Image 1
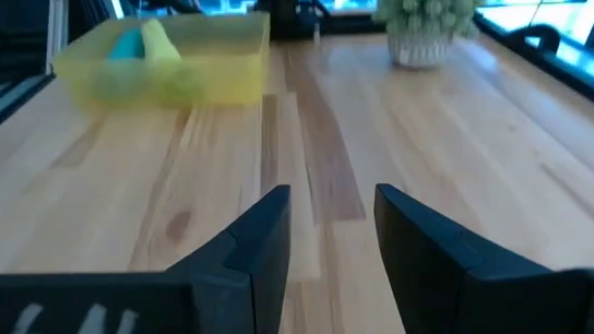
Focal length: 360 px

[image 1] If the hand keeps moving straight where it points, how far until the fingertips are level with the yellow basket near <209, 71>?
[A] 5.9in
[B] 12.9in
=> [B] 12.9in
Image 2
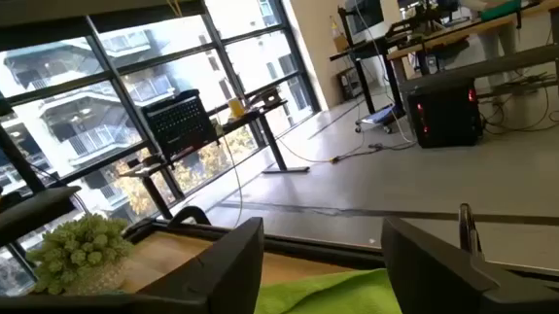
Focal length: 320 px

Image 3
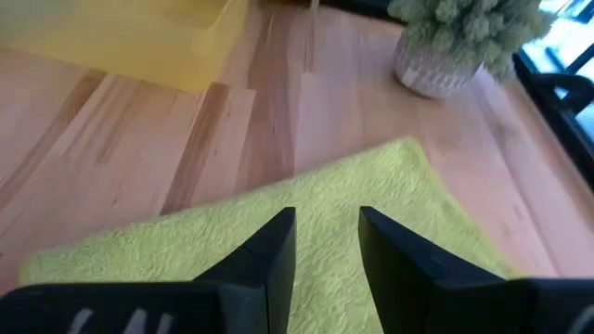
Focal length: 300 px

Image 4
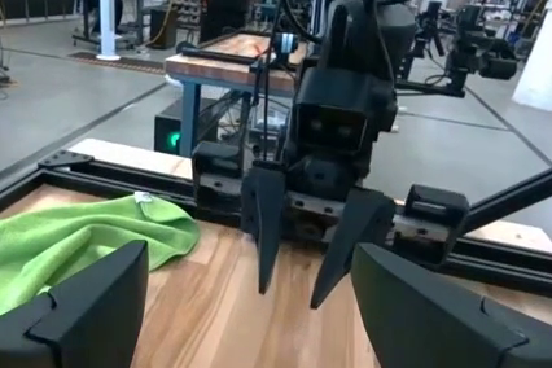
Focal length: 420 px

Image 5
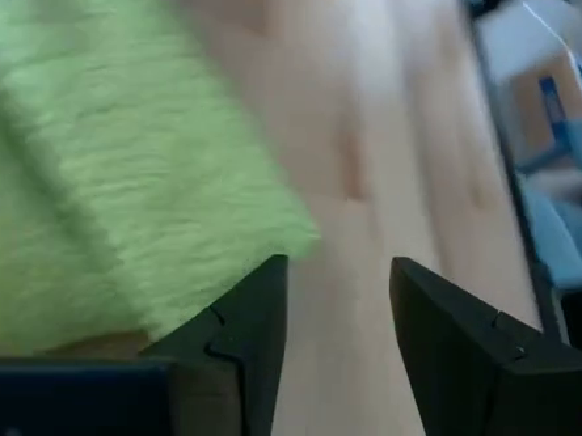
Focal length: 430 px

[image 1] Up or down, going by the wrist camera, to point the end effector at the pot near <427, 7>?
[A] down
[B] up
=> [B] up
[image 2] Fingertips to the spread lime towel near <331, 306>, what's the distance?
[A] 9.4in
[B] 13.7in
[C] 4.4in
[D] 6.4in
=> [A] 9.4in
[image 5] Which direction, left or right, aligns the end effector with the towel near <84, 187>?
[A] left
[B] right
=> [A] left
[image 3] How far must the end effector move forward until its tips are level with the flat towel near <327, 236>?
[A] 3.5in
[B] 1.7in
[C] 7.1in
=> [A] 3.5in
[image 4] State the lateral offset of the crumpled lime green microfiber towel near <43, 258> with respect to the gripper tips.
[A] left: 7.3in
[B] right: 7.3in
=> [A] left: 7.3in
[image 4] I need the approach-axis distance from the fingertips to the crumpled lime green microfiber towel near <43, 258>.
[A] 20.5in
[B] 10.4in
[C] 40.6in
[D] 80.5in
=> [B] 10.4in
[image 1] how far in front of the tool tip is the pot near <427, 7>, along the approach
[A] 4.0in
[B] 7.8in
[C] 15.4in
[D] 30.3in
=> [C] 15.4in
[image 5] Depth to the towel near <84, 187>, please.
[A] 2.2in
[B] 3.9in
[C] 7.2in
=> [B] 3.9in
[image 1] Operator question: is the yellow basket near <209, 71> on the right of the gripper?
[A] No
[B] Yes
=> [A] No
